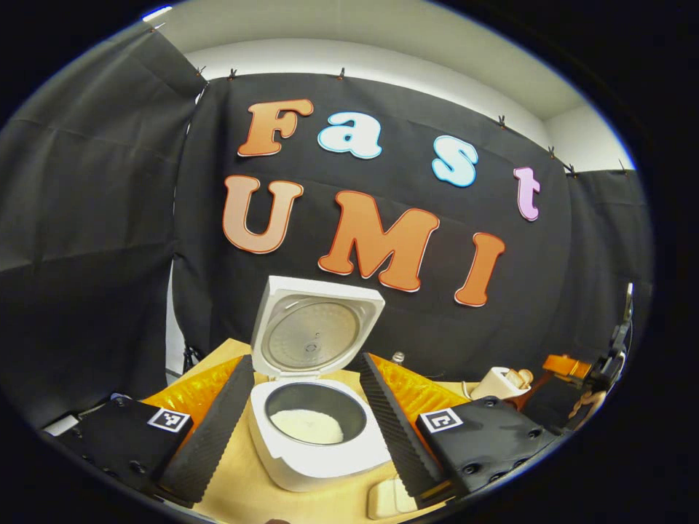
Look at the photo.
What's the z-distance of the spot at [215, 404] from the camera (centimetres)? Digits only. 7.4
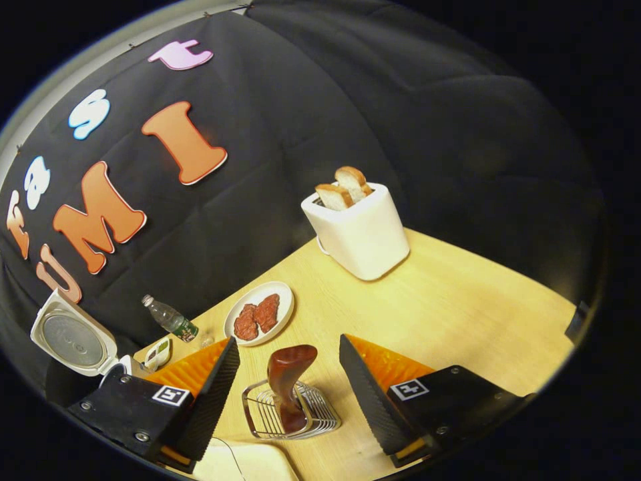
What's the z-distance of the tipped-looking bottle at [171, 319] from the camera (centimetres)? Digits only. 34.5
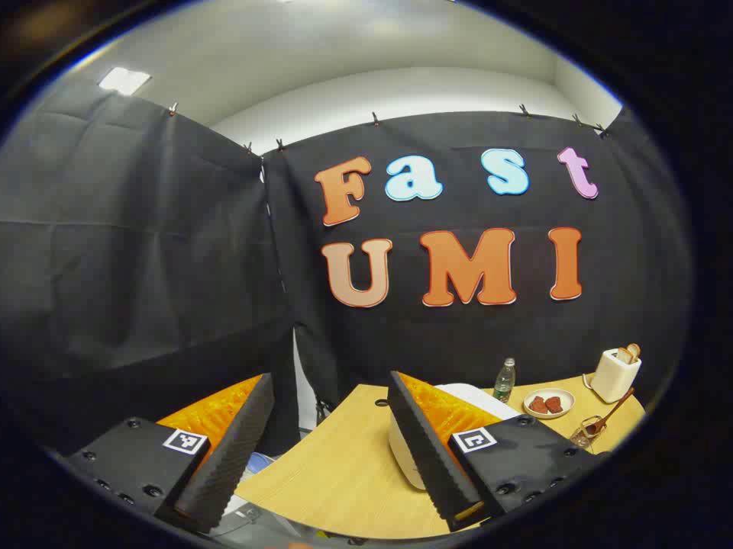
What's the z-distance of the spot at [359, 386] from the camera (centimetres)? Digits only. 94.9
